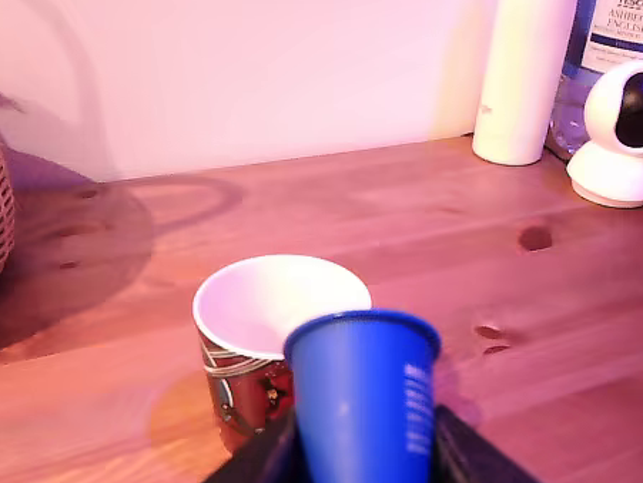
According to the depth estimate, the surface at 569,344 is 39.7 cm from the camera.
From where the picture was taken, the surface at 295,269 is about 32.5 cm away.
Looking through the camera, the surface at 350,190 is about 57.1 cm away.
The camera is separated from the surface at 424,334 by 12.2 cm.
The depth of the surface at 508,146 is 61.1 cm.
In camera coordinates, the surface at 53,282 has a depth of 43.4 cm.
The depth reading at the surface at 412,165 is 62.1 cm.
